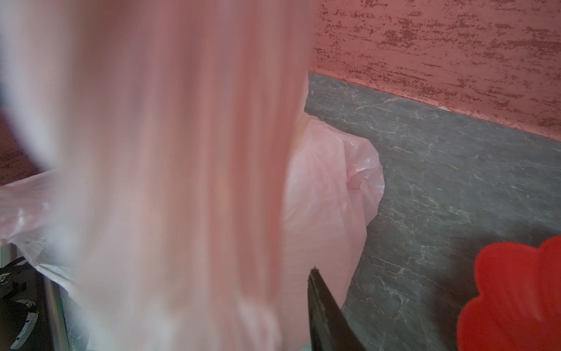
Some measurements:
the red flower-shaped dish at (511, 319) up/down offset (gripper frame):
0.14m down
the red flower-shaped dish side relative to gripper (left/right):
right
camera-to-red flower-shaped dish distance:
0.21m
